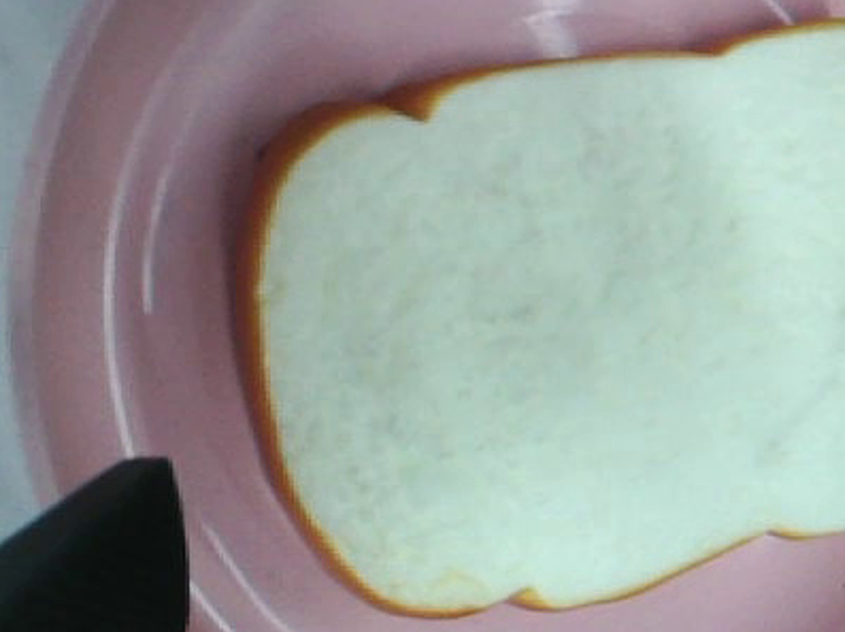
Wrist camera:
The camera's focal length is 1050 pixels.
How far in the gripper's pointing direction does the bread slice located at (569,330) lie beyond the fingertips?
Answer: About 6.9 centimetres.
